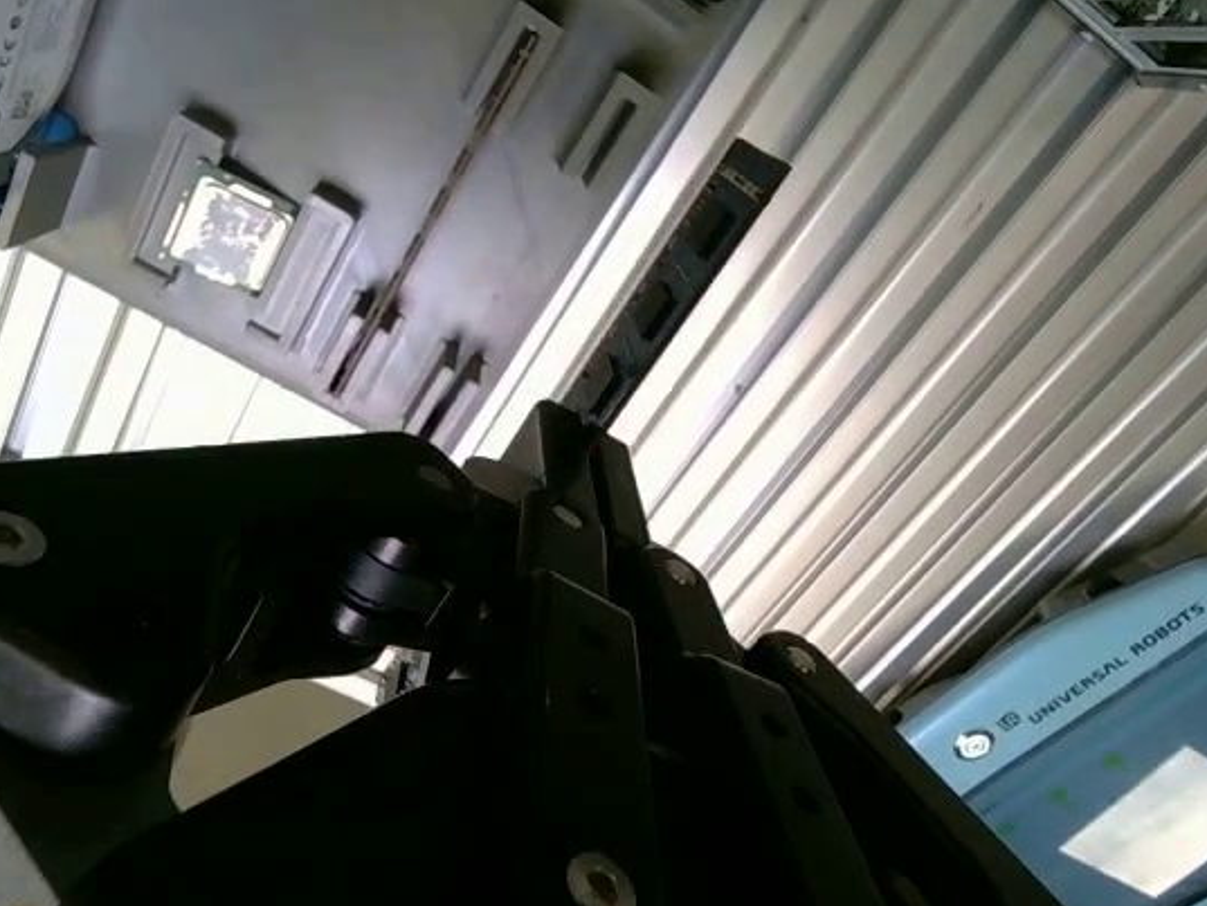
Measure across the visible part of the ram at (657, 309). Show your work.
Actual size ≈ 5.0 cm
Endpoints: (587, 414), (763, 153)
Size in pixels = √((763 - 587)² + (414 - 153)²) = 315 px
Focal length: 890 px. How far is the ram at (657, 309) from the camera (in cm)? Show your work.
Depth = focal length × actual size / size in pixels = 890 × 5.0 / 315 = 14.1 cm
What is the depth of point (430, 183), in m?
0.300
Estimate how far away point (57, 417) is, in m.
0.349
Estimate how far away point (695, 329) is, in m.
0.332
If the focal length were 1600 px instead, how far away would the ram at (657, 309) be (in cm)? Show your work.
Depth = focal length × actual size / size in pixels = 1600 × 5.0 / 315 = 25.4 cm
